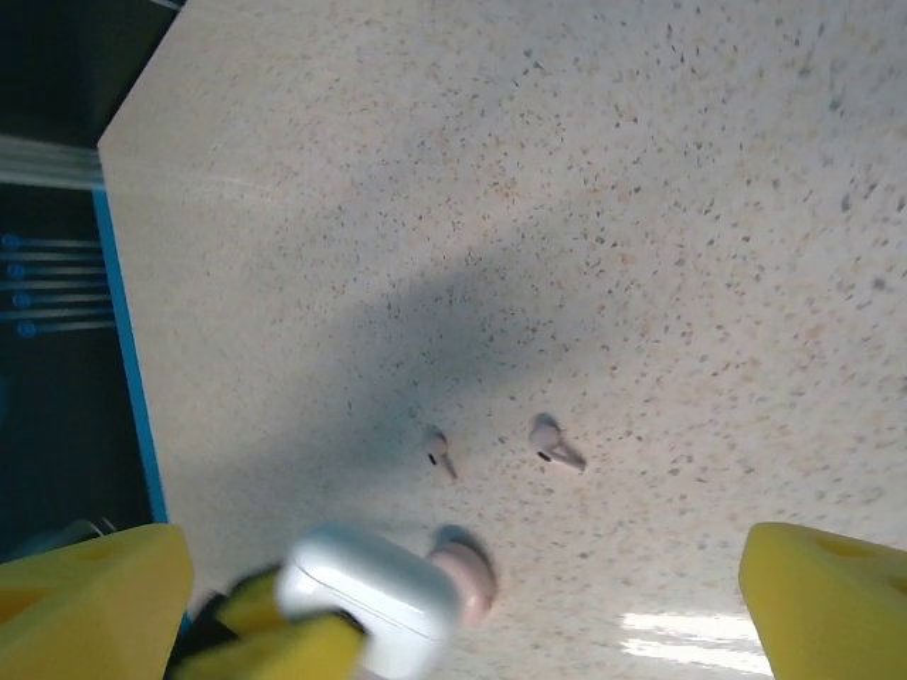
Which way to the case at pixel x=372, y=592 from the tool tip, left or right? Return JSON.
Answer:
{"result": "left"}
